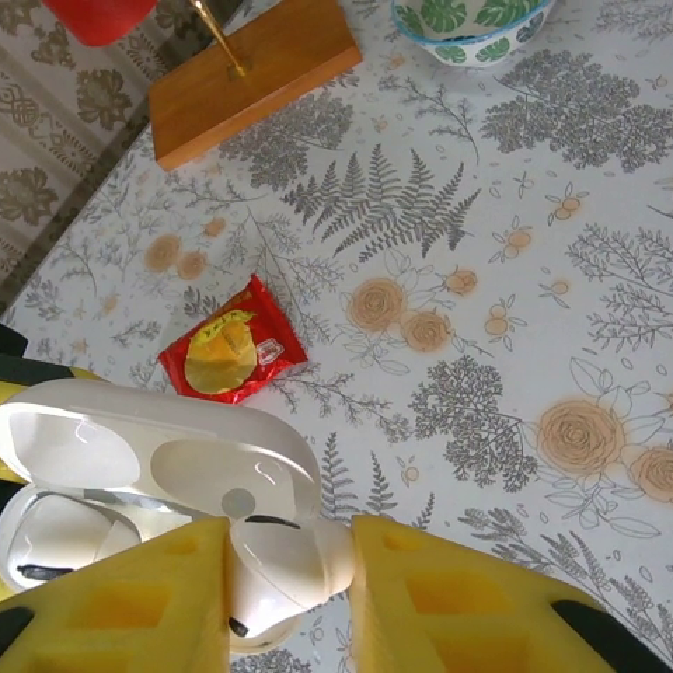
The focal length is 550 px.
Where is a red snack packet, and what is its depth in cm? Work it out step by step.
Position in the image: (237, 349)
Edges: (174, 388), (284, 315)
Size in the image = sqrt((284 - 174)^2 + (388 - 315)^2) = 132 px
Actual size ≈ 10.0 cm
Distance from the camera = focal length * actual size / size in the image = 550 * 10.0 / 132 = 41.7 cm
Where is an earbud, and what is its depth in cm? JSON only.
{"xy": [289, 567], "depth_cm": 7.9}
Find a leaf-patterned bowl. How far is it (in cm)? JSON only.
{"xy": [433, 21], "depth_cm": 42.7}
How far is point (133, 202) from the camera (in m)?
0.545
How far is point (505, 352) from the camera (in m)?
0.323
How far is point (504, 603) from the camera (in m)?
0.064
